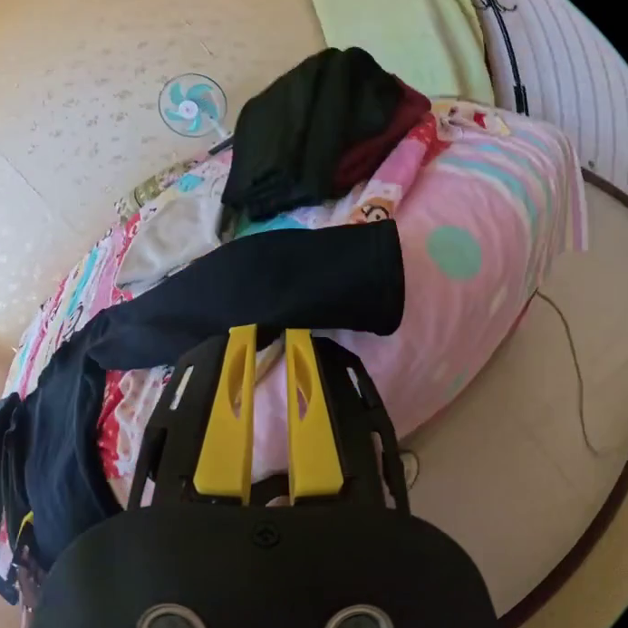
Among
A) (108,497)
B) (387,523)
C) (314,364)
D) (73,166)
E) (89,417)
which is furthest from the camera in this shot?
(73,166)

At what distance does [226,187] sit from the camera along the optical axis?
409mm

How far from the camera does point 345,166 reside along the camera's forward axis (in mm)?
300

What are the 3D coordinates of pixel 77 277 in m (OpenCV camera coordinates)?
(-1.228, -0.229, 0.958)

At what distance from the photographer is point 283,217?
0.37 meters

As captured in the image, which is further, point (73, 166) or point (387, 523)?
point (73, 166)

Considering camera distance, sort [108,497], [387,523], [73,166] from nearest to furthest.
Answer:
[387,523] → [108,497] → [73,166]

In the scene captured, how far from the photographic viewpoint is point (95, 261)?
0.96 meters

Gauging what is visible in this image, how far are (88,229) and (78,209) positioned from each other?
0.483 feet

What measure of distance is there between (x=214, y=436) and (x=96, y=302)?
0.83m

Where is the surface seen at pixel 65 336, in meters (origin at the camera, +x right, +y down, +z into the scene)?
(-0.778, 0.054, 0.550)

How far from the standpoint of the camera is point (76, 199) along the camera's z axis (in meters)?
0.99

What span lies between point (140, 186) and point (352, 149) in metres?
1.40

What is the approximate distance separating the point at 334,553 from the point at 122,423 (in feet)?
1.05

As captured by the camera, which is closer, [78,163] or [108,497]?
[108,497]

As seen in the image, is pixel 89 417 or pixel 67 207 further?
pixel 67 207

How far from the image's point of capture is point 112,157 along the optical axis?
3.312 feet

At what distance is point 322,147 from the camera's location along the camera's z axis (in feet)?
0.94

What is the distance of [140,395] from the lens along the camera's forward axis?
0.26 meters

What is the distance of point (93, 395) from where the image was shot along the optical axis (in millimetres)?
281

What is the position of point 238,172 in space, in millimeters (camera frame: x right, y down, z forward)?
(-116, -239, 379)

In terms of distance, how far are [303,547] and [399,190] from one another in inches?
12.41

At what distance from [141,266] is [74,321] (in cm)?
48.0
